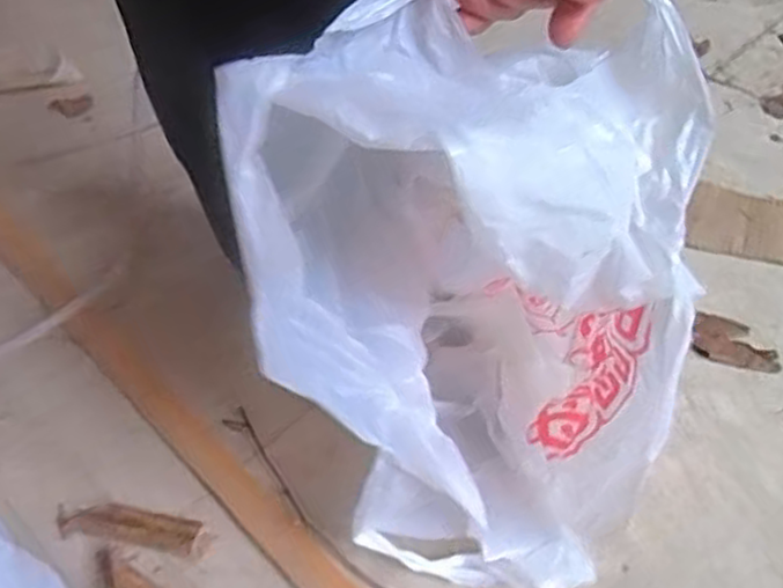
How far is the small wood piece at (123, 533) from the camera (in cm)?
55.1
